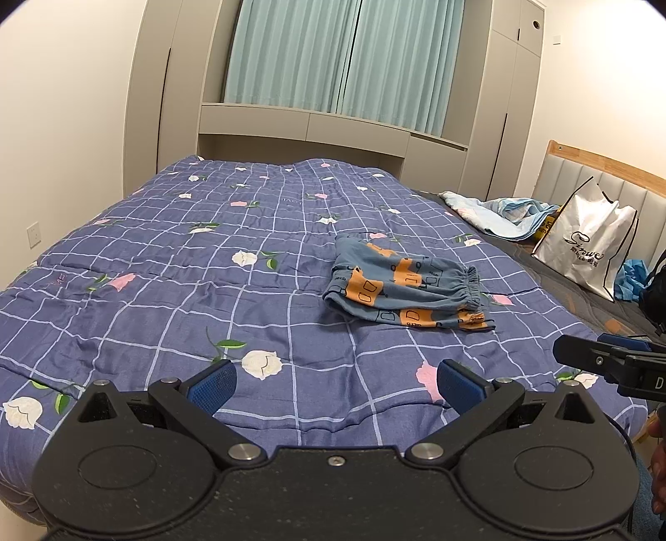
Estimate the camera's range to the purple checked quilt at 207,291. (in centimetres)

about 37.6 centimeters

Estimate the camera's range to the crumpled light-blue cloth at 508,212. (in centimetres)

about 123.2 centimeters

Estimate the camera's range to the white shopping bag at 586,245. (in centimetres)

about 72.0 centimeters

Estimate the camera's range to point 498,298. (in centimetres)

about 49.0 centimeters

